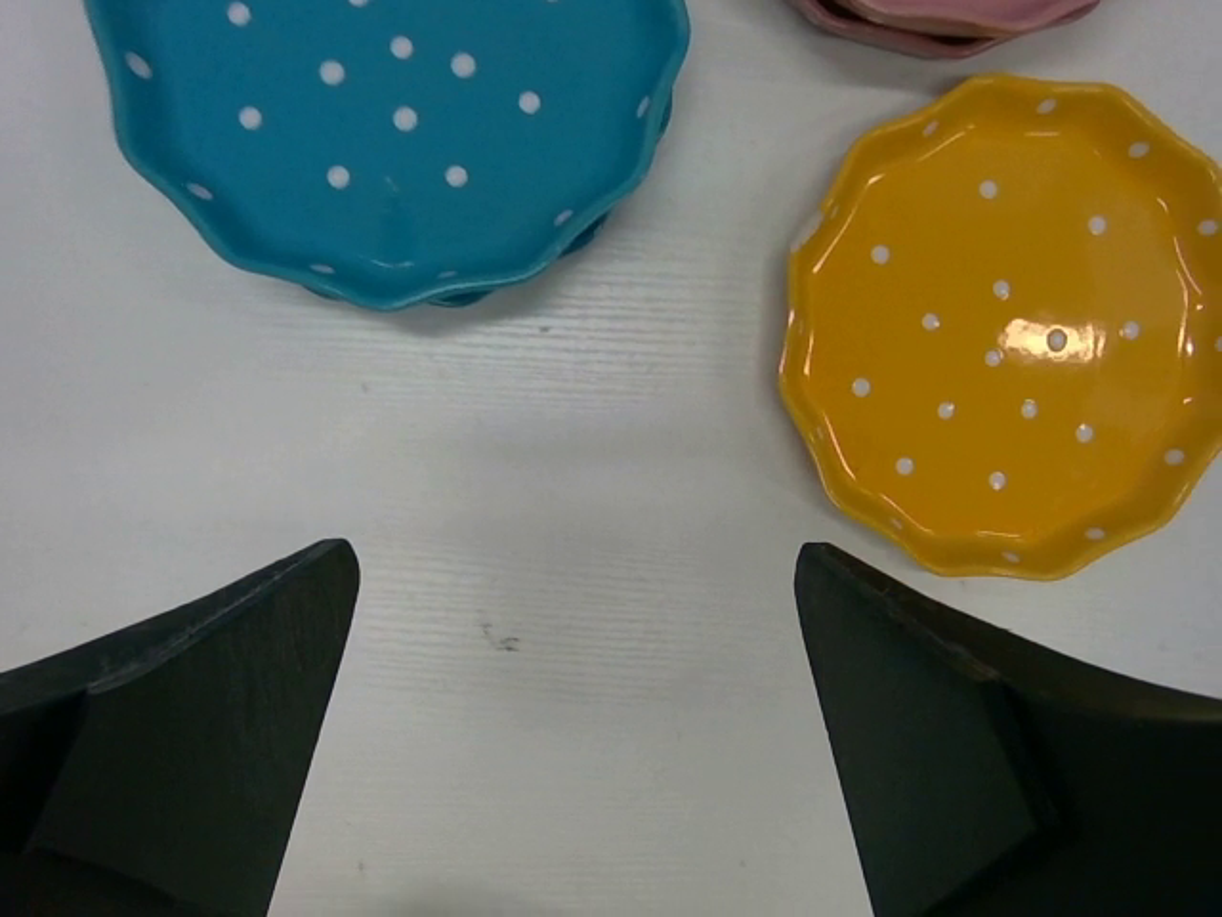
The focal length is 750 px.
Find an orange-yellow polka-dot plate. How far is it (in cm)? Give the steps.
Pixel: (1003, 362)
Opposite edges: (1001, 77), (1001, 574)
Span in the image = 574 - 77 = 497 px
Physical span ≈ 19.0 cm
Depth = focal length × physical span / span in the image = 750 × 19.0 / 497 = 28.7 cm
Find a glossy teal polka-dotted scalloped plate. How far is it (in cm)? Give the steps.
Pixel: (384, 153)
Opposite edges: (125, 154), (653, 154)
Span in the image = 653 - 125 = 528 px
Physical span ≈ 17.3 cm
Depth = focal length × physical span / span in the image = 750 × 17.3 / 528 = 24.6 cm
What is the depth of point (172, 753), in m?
0.087
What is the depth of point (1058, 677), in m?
0.079
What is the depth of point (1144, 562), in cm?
32.2
